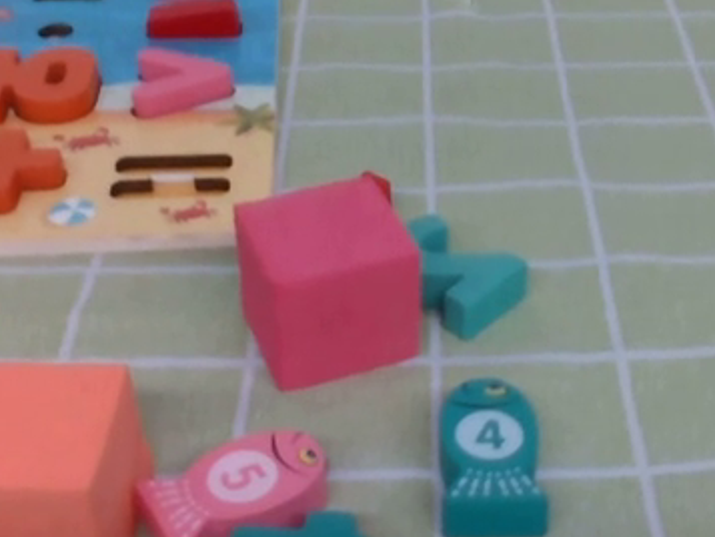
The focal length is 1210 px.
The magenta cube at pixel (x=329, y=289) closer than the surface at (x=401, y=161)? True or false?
True
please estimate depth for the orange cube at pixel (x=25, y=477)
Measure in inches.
Looks like 9.3in.
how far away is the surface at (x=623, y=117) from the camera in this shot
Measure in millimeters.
412mm, roughly.
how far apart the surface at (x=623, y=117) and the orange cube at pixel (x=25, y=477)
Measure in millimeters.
Looks like 251mm.
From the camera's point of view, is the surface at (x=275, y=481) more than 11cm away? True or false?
True
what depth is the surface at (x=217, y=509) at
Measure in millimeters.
Depth: 259mm.
